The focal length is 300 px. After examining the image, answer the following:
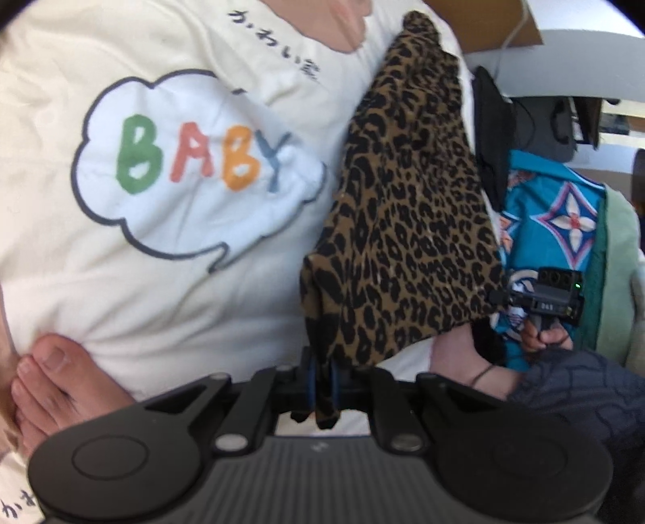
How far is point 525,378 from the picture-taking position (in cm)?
31.0

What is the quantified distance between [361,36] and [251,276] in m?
0.259

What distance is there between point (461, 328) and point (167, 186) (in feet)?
1.469

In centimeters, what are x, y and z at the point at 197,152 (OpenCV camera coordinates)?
(-6.9, -7.0, 14.3)

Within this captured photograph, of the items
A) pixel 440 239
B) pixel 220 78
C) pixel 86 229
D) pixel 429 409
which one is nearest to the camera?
pixel 429 409

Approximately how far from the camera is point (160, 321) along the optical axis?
0.143 metres

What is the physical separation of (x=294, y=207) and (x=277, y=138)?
4.9cm

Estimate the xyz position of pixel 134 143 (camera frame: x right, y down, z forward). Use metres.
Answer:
(-0.095, -0.068, 0.116)

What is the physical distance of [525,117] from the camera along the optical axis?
73.3 cm

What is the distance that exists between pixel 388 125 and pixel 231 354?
0.224 m

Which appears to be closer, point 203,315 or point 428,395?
point 428,395

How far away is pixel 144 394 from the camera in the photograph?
0.461 ft

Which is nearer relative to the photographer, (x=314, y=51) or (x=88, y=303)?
(x=88, y=303)

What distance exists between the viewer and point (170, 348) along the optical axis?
150mm

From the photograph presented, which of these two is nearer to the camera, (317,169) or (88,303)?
(88,303)

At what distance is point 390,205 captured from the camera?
10.66 inches

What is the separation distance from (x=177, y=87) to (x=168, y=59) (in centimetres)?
2.0

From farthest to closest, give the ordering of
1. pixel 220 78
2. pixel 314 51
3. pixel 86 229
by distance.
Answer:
1. pixel 314 51
2. pixel 220 78
3. pixel 86 229

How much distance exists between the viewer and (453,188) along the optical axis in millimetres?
359

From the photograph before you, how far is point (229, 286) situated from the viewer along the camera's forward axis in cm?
17.0

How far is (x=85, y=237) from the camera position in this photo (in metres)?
0.107

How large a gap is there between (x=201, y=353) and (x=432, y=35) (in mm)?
431

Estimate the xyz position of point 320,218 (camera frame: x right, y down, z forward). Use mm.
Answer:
(-2, -44, 216)
